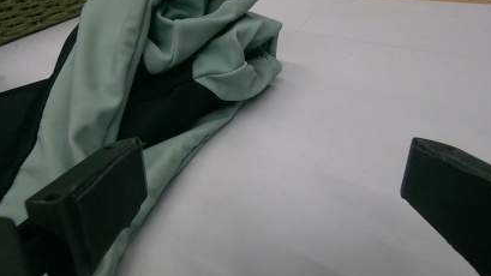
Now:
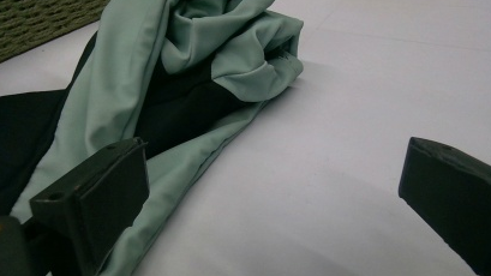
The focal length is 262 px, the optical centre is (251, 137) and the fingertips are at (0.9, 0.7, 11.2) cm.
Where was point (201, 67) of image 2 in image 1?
[182, 67]
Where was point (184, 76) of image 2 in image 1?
[166, 75]
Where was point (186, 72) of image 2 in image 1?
[168, 72]
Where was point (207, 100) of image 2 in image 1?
[188, 99]
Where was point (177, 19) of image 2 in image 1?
[159, 20]
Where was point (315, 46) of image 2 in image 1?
[294, 47]
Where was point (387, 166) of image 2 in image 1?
[369, 164]
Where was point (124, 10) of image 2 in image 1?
[104, 8]
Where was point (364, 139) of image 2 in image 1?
[345, 138]
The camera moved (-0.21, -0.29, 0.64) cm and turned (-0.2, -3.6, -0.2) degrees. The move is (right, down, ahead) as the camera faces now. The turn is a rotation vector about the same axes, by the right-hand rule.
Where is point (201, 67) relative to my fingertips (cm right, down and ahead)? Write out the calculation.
Same point in image 1: (182, 67)
Lens distortion: small
Corrected for the turn = (182, 67) rotated by (0.2, 3.6, 0.2) degrees = (200, 67)
Shift in x = 200 - 201 = -1 px, too small to triangulate
Estimated depth: about 16.1 cm
Right of the camera = (x - centre x) * depth / focal length = (201 - 251) * 16.1 / 262 = -3.1 cm
Down from the camera = (y - centre y) * depth / focal length = (67 - 137) * 16.1 / 262 = -4.3 cm
From the fingertips = (right, down, depth) - fingertips = (-3.1, -4.3, 16.1) - (0.9, 0.7, 11.2) = (-4.0, -5.0, 4.9) cm
If I closed now, would that point be between the fingertips? no
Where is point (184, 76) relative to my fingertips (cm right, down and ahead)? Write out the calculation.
Same point in image 1: (166, 75)
Lens distortion: small
Corrected for the turn = (166, 75) rotated by (0.2, 3.6, 0.2) degrees = (184, 75)
Shift in y = 75 - 76 = -1 px, too small to triangulate
Estimated depth: about 16.0 cm
Right of the camera = (x - centre x) * depth / focal length = (184 - 251) * 16.0 / 262 = -4.1 cm
Down from the camera = (y - centre y) * depth / focal length = (76 - 137) * 16.0 / 262 = -3.7 cm
From the fingertips = (right, down, depth) - fingertips = (-4.1, -3.7, 16.0) - (0.9, 0.7, 11.2) = (-5.0, -4.4, 4.8) cm
If I closed now, would that point be between the fingertips? no
